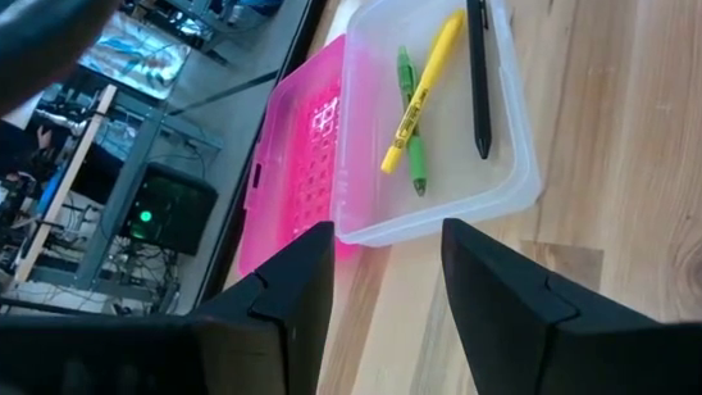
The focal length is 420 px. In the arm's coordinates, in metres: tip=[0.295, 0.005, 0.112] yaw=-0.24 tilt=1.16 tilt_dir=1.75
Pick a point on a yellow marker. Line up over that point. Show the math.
Yellow marker: at (445, 41)
Where the gripper would land: (573, 334)
Gap right in the picture ≈ -0.019 m
Gap up in the picture ≈ 0.203 m
Picture right, in the arm's axes = (cos(yaw), sin(yaw)) = (cos(-0.24), sin(-0.24)) = (0.971, -0.238)
Picture up, in the arm's axes = (-sin(yaw), cos(yaw)) = (0.238, 0.971)
Move = gap right · picture right + gap up · picture up = -0.019 · (0.971, -0.238) + 0.203 · (0.238, 0.971) = (0.030, 0.202) m
Goal = tip + move = (0.295, 0.005) + (0.030, 0.202) = (0.325, 0.207) m
Distance to move = √(0.030² + 0.202²) = 0.204 m
Lined up to begin with (within 0.02 m)? 0.204 ≥ 0.02, so no
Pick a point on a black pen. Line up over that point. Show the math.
Black pen: at (475, 4)
Where the gripper would land: (573, 334)
Gap right in the picture ≈ 0.009 m, after correcting for the viewing angle (in raw pixels, the point is left of the landing spot)
Gap up in the picture ≈ 0.223 m
Picture right, in the arm's axes = (cos(yaw), sin(yaw)) = (cos(-0.24), sin(-0.24)) = (0.971, -0.238)
Picture up, in the arm's axes = (-sin(yaw), cos(yaw)) = (0.238, 0.971)
Move = gap right · picture right + gap up · picture up = 0.009 · (0.971, -0.238) + 0.223 · (0.238, 0.971) = (0.062, 0.214) m
Goal = tip + move = (0.295, 0.005) + (0.062, 0.214) = (0.357, 0.219) m
Distance to move = √(0.062² + 0.214²) = 0.223 m
Lined up to begin with (within 0.02 m)? 0.223 ≥ 0.02, so no
